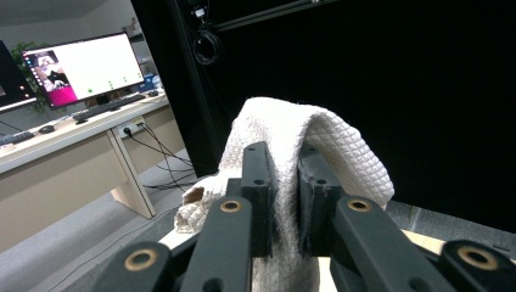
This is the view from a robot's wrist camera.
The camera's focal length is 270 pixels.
Prompt: Planning a pinch grasp: is the lit monitor narrower than the 600 millimetres finger gap?
1) Yes
2) No
Response: 1) Yes

Prompt: Identify whichever of the cloth and the lit monitor lies farther from the camera.
1) the cloth
2) the lit monitor
Response: 2) the lit monitor

Prompt: So how far is the lit monitor at (82, 68) from the cloth at (286, 135)?
1) 2862 millimetres
2) 1020 millimetres
3) 1439 millimetres
4) 2029 millimetres
Response: 4) 2029 millimetres

